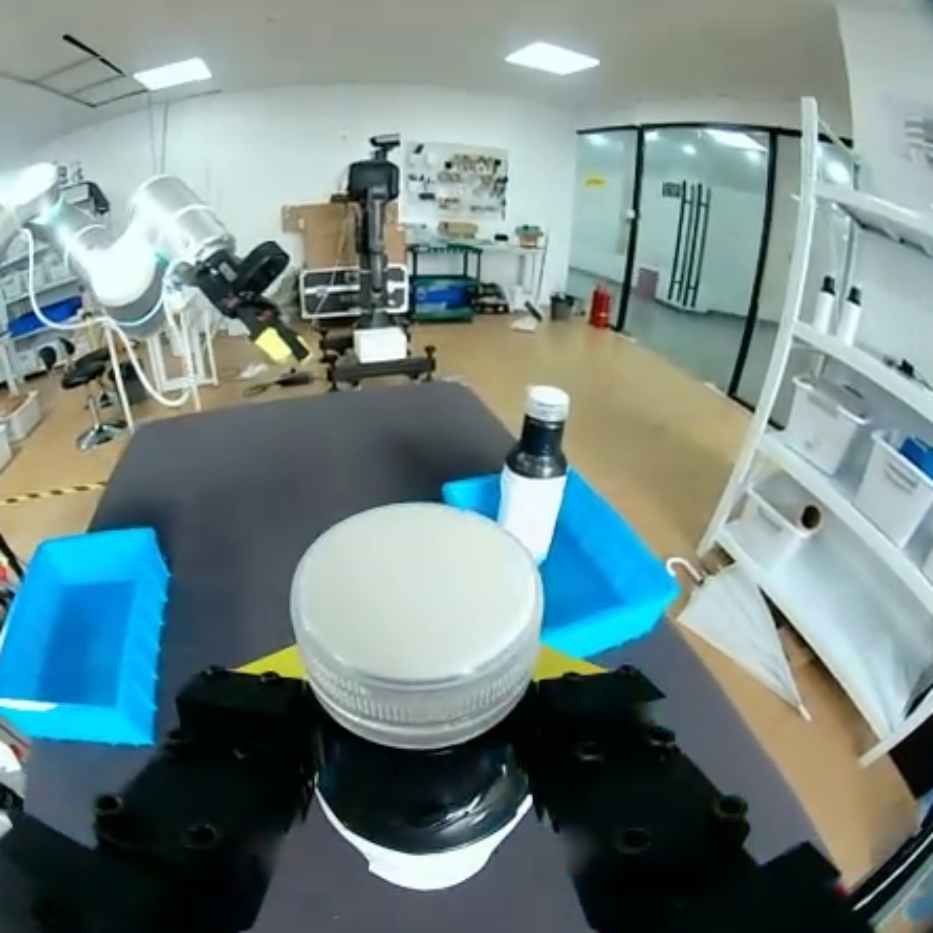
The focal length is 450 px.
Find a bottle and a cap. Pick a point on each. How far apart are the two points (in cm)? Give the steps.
Bottle: pixel (537, 466), depth ≈ 41.1 cm
Cap: pixel (416, 606), depth ≈ 7.2 cm
Difference in the image plane ≈ 10.1 cm
Depth difference = 41.1 − 7.2 = 33.9 cm
Total distance = √(difference in the image plane² + depth difference²) = √(10.1² + 33.9²) = 35.4 cm
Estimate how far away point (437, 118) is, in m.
3.29
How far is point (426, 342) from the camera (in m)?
3.48
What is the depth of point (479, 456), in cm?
68.9
